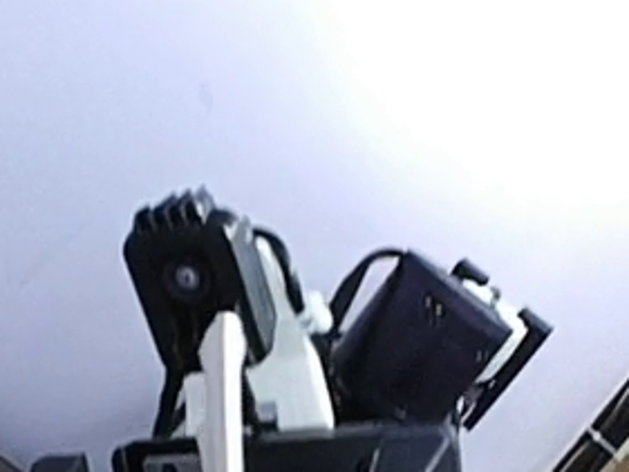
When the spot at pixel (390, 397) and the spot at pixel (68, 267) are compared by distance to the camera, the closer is the spot at pixel (390, 397).
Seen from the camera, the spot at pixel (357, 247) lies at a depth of 71.9 cm.
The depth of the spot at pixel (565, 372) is 72.8 cm.
